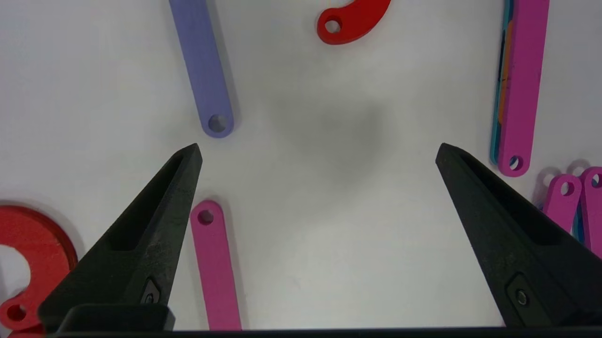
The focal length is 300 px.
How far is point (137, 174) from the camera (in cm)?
17.5
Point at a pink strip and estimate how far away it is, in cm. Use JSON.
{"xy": [214, 263], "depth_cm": 18.0}
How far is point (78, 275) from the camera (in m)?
0.067
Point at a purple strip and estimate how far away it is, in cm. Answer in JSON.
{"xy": [202, 70], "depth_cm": 16.6}
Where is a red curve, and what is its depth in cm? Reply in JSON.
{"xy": [352, 21], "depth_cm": 17.1}
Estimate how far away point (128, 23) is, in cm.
16.6
